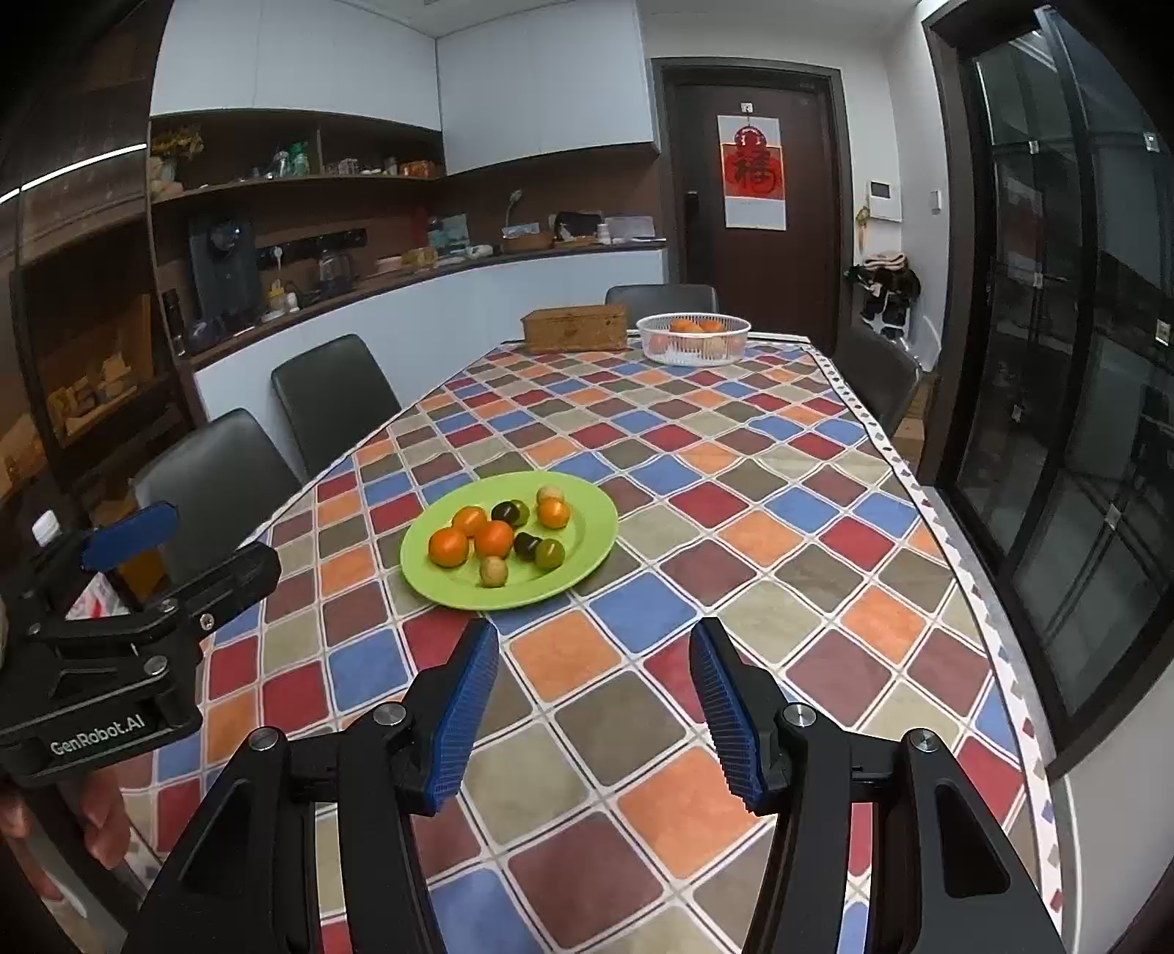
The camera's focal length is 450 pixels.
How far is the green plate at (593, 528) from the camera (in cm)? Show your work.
Physical size ≈ 21.9 cm
Edge pixels: (401, 566), (617, 515)
Apparent size = √((617 − 401)² + (566 − 515)²) = 222 px
Depth = focal length × physical size ÷ apparent size = 450 × 21.9 ÷ 222 = 44.4 cm
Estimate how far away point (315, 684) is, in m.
0.311
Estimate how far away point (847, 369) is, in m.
0.795
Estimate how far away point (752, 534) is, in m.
0.433
